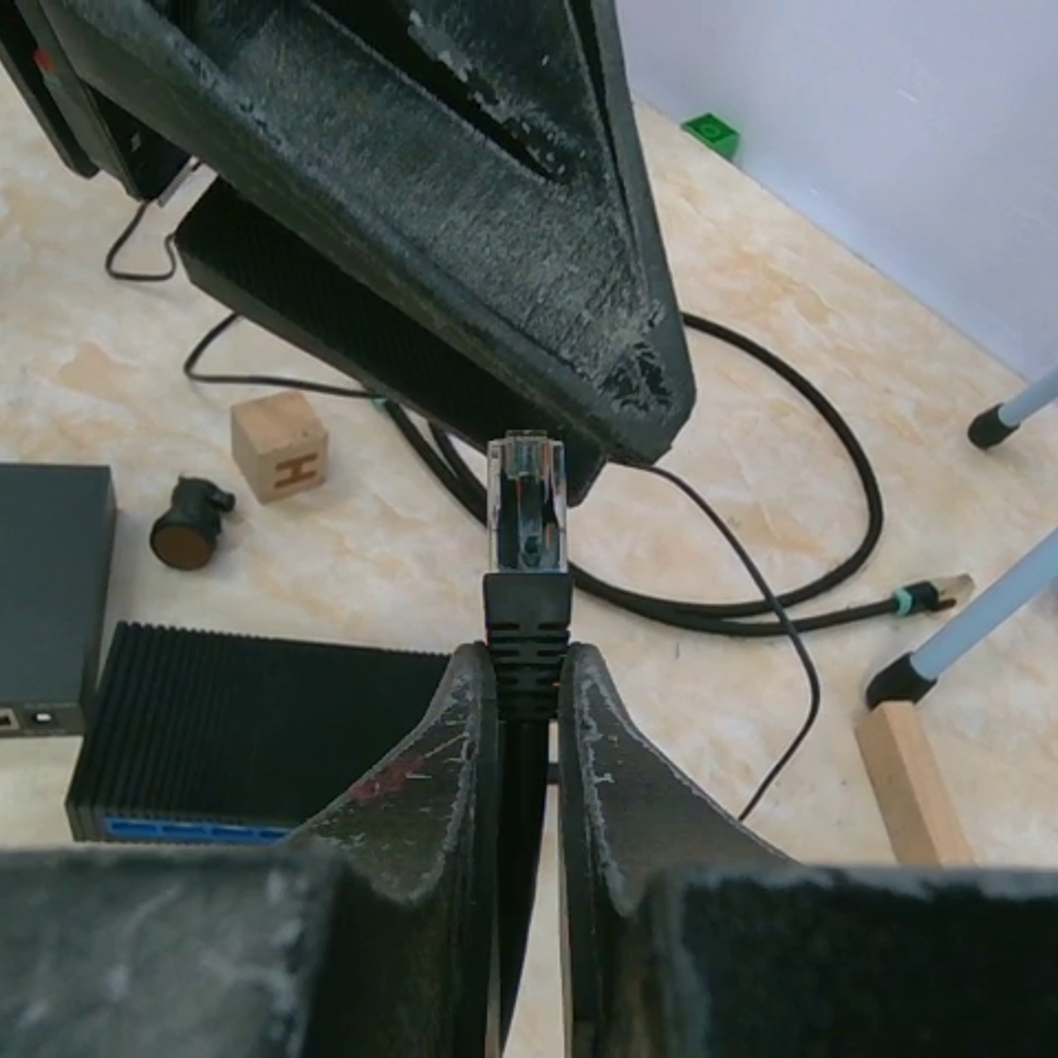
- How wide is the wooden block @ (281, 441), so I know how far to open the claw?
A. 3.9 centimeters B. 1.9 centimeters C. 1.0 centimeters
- A
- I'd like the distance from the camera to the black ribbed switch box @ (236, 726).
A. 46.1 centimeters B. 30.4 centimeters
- B
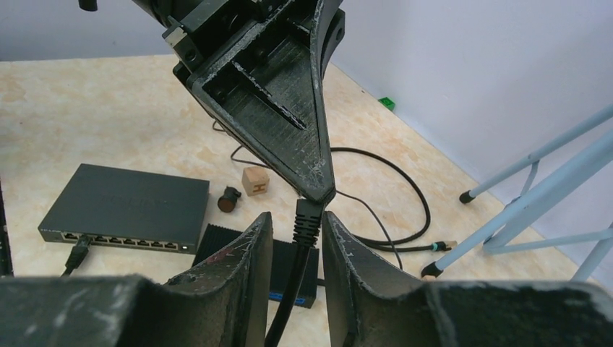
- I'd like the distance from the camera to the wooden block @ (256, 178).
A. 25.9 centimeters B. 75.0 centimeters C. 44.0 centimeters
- C
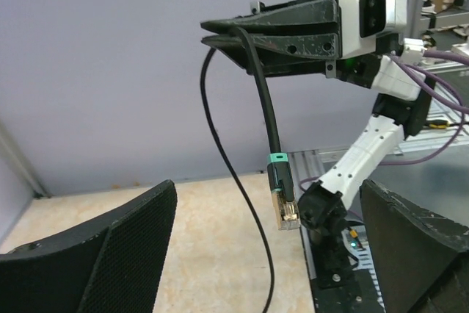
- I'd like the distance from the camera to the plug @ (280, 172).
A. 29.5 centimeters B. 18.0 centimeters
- B
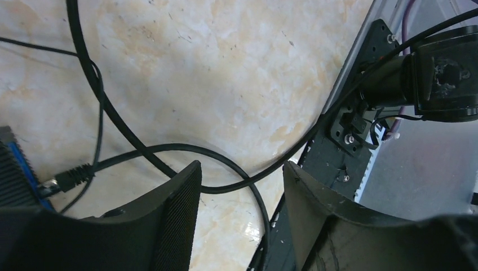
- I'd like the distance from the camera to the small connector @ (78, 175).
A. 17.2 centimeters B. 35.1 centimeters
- A
